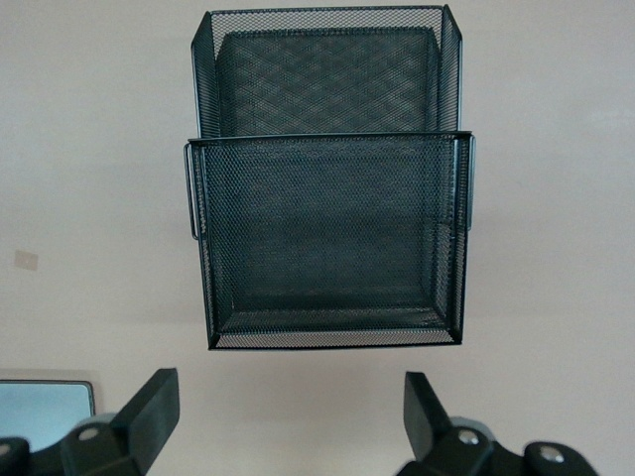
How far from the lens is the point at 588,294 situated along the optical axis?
1.704 ft

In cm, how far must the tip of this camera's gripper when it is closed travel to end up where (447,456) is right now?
8.0

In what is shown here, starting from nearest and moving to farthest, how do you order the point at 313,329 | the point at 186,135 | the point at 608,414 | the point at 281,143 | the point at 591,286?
the point at 281,143
the point at 313,329
the point at 186,135
the point at 591,286
the point at 608,414

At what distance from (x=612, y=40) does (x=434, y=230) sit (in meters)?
0.317

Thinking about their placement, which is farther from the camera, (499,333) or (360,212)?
(499,333)

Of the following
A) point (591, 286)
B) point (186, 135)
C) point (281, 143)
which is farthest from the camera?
point (591, 286)

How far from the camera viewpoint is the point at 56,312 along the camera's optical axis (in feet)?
1.724

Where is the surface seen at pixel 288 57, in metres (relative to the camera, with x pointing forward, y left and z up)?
(0.462, 0.038, 0.221)

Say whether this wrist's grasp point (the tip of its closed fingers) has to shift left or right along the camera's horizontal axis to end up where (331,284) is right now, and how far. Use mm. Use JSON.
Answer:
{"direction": "right", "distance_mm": 27}

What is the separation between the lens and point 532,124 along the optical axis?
18.83 inches

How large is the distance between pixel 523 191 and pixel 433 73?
0.190 m

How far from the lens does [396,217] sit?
0.495m

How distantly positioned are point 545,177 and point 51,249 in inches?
25.84

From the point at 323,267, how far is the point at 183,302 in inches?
7.84

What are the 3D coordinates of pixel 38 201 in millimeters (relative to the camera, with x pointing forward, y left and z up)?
(496, 368, 49)

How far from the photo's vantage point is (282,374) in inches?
21.33

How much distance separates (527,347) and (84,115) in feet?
2.176

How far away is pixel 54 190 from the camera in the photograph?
1.621 ft

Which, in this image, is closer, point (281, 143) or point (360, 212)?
point (281, 143)

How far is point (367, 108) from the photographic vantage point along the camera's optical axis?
1.554 ft

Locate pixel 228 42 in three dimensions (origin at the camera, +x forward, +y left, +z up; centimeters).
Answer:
(45.9, 11.0, 23.8)

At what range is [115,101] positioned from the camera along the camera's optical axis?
474 mm

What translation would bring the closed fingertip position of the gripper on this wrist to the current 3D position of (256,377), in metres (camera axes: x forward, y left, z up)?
(0.379, 0.079, -0.136)

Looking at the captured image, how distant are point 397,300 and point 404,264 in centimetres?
5.1

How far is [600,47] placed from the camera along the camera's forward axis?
1.513ft

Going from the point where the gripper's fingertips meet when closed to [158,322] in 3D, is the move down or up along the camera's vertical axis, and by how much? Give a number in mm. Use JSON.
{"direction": "down", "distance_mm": 55}
